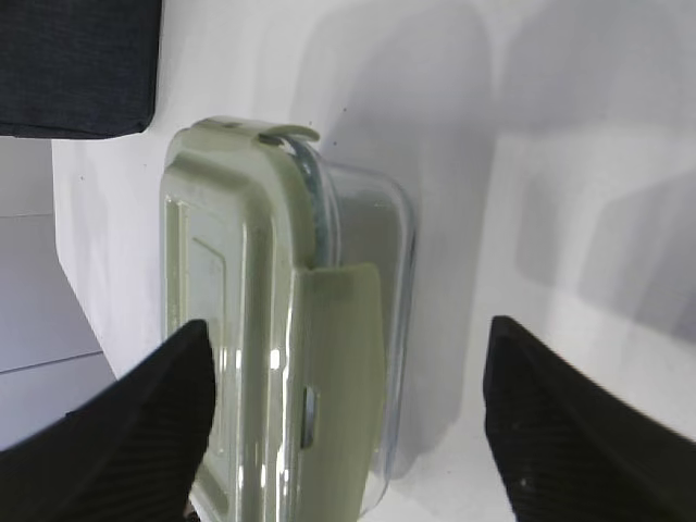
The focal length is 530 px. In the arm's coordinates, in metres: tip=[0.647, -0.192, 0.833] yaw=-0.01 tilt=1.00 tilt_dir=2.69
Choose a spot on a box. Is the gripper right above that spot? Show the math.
Box: at (276, 337)
Where the gripper would land: (490, 324)
Gap right in the picture ≈ -0.029 m
Gap up in the picture ≈ -0.001 m
Picture right, in the arm's axes = (cos(yaw), sin(yaw)) = (cos(-0.01), sin(-0.01)) = (1.000, -0.010)
Picture up, in the arm's axes = (-sin(yaw), cos(yaw)) = (0.010, 1.000)
Move = gap right × picture right + gap up × picture up = -0.029 × (1.000, -0.010) + (-0.001) × (0.010, 1.000) = (-0.029, -0.001) m
Target = tip + move = (0.647, -0.192) + (-0.029, -0.001) = (0.618, -0.193) m
Length of the move = √((-0.029)² + (-0.001)²) = 0.029 m
Lined up (within 0.02 m)? 0.029 ≥ 0.02, so no
